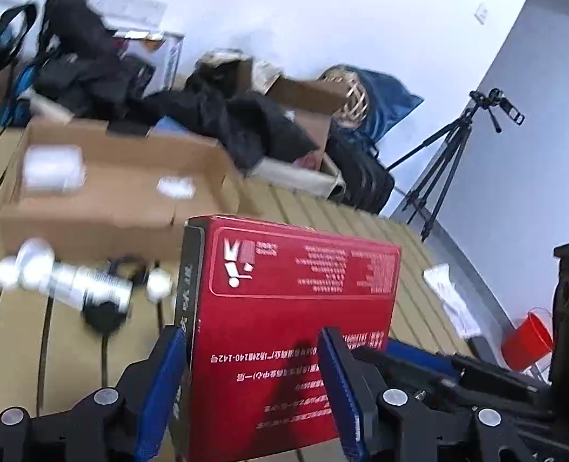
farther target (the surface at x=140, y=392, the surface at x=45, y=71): The surface at x=45, y=71
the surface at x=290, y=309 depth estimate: 13 centimeters
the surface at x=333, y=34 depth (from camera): 100 centimeters
